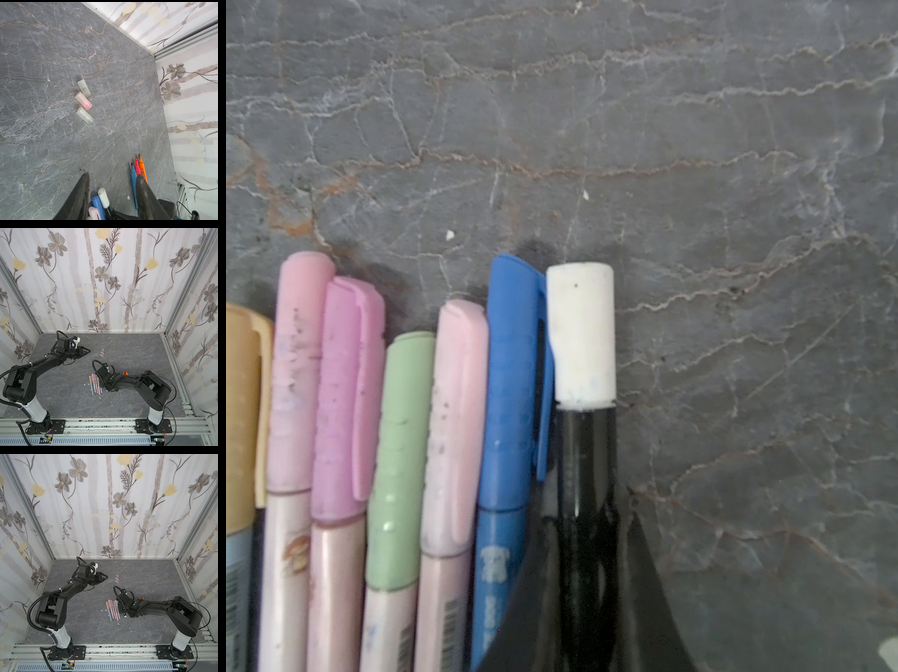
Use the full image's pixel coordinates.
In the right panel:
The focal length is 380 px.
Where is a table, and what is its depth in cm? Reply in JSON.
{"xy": [849, 175], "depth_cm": 9.7}
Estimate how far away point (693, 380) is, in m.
0.10
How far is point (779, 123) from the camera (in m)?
0.10
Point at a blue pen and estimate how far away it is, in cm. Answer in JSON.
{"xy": [509, 379], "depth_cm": 9.0}
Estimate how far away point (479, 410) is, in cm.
8.9
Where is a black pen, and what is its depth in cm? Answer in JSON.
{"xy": [586, 459], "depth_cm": 8.5}
